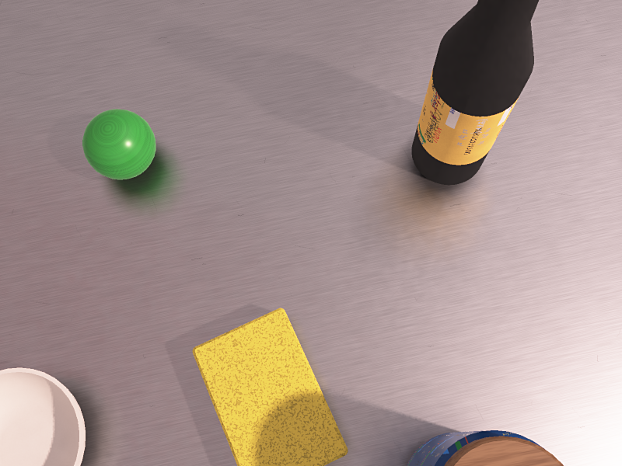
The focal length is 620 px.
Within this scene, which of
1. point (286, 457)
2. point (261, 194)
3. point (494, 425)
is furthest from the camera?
point (261, 194)

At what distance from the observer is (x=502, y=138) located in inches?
20.69

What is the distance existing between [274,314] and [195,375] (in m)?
0.079

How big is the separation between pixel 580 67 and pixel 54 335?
494 mm

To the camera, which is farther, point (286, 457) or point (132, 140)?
point (132, 140)

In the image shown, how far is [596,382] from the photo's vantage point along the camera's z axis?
1.511 feet

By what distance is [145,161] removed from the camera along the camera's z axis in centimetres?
49.6

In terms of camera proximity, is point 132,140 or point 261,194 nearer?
point 132,140

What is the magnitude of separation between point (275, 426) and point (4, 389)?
0.204 meters

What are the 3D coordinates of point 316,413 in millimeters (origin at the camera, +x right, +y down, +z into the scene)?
(4, 126, 433)

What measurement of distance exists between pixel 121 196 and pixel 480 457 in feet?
1.145

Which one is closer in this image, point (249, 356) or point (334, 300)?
point (249, 356)

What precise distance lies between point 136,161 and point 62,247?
0.316 ft

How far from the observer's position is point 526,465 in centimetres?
31.7

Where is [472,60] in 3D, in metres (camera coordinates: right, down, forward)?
(0.095, -0.102, 0.367)

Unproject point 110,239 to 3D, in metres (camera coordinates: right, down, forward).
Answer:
(-0.164, 0.005, 0.508)

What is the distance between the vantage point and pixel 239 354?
447 millimetres

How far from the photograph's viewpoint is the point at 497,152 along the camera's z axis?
1.711ft

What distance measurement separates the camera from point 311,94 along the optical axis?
1.787 feet

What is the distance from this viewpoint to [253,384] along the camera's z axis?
44.0 centimetres

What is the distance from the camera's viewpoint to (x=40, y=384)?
457 millimetres

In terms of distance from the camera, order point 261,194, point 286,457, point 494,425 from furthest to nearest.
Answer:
point 261,194 → point 494,425 → point 286,457

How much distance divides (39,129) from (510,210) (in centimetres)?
40.7
